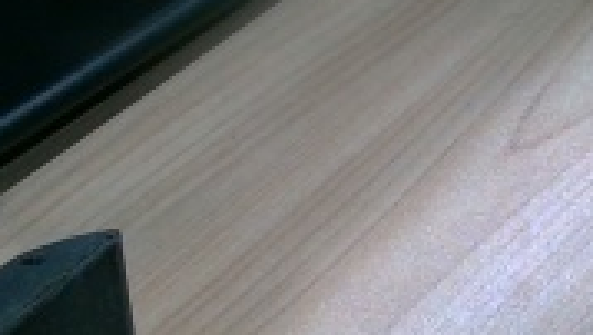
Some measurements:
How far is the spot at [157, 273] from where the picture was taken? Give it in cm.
15

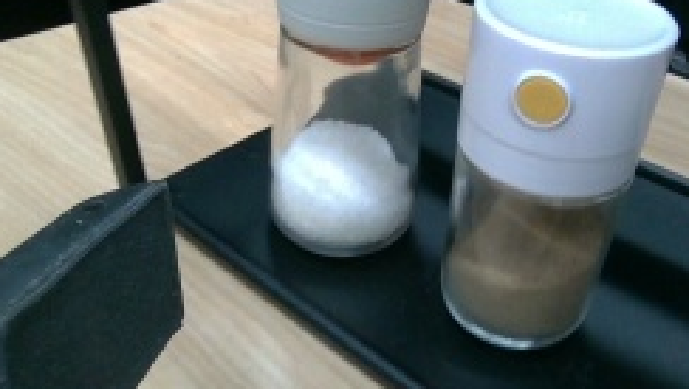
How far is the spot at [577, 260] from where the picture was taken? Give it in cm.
20

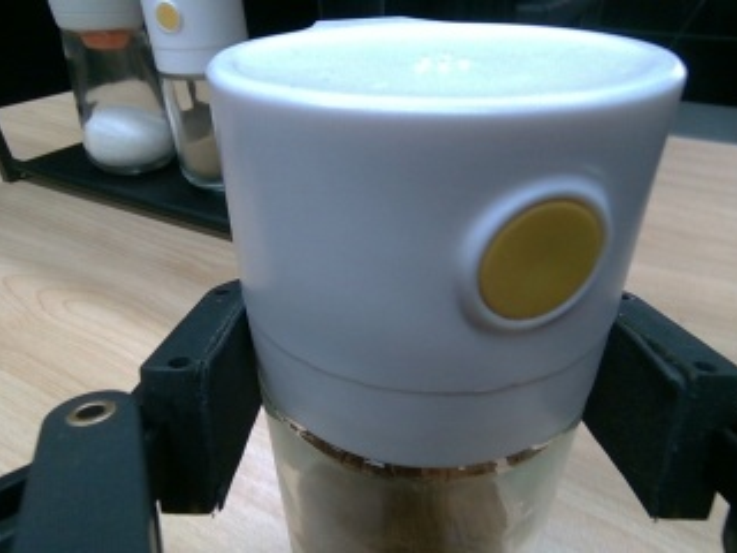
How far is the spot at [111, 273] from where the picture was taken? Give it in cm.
28

